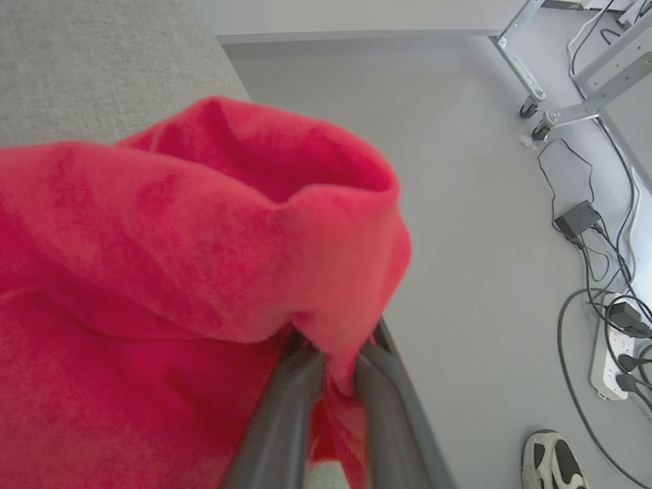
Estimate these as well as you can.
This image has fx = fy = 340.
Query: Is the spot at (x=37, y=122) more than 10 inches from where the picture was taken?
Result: No.
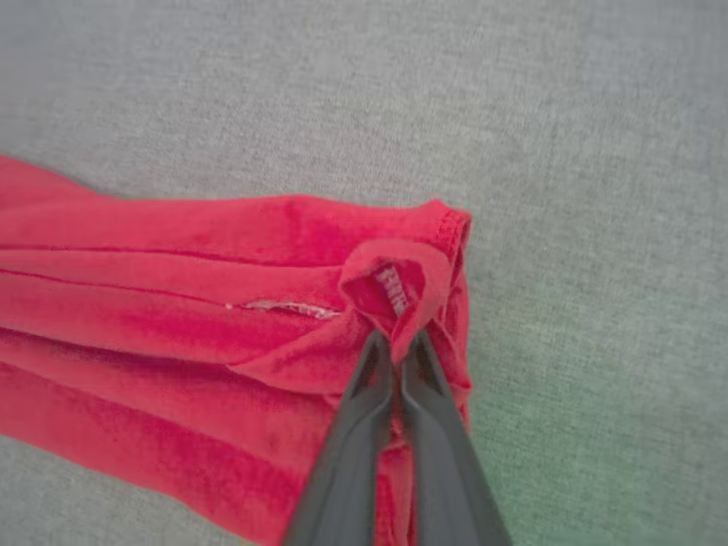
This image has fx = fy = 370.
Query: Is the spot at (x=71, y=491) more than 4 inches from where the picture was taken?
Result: Yes.
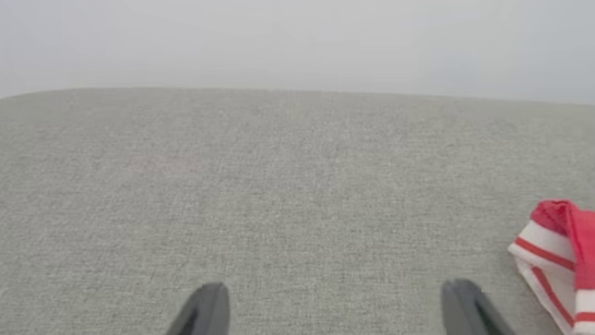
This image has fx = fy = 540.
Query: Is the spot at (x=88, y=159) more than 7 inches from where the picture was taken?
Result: Yes.
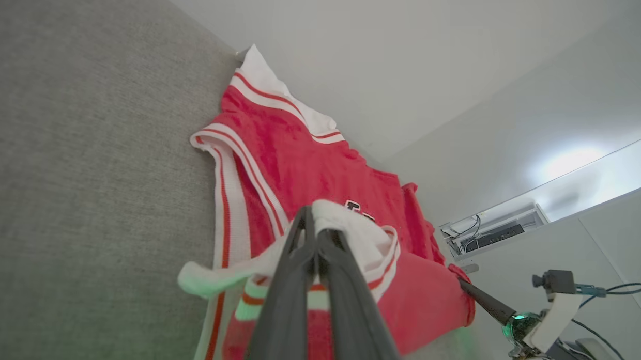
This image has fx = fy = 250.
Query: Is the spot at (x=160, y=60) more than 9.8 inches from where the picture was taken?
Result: No.
